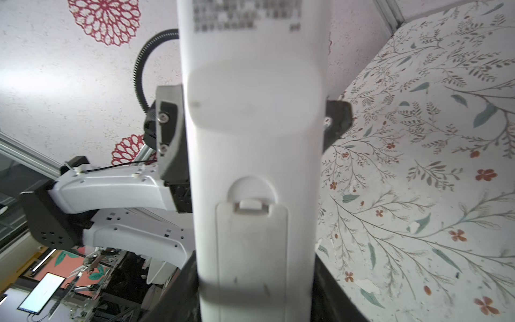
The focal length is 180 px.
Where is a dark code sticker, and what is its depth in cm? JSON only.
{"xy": [217, 15], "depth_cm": 5.2}
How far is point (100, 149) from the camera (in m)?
0.578
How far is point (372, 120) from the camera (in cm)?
40.8
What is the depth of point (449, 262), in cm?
20.2
